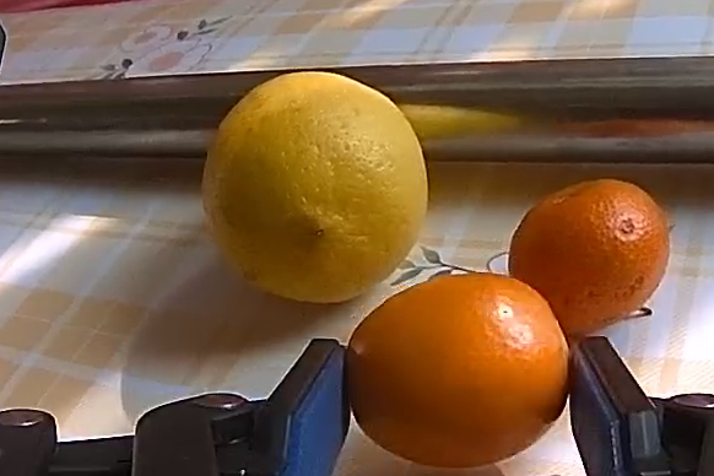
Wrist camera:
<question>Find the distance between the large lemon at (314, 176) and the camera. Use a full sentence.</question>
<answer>From where the picture was taken, the large lemon at (314, 176) is about 20.2cm away.</answer>
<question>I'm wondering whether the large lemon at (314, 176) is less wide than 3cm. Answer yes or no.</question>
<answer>No</answer>
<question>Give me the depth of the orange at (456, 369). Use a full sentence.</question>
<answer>The orange at (456, 369) is at a depth of 13.1cm.</answer>
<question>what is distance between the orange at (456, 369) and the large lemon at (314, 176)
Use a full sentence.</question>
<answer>In the real scene, the orange at (456, 369) and the large lemon at (314, 176) are separated by 8.3cm, point to point.</answer>
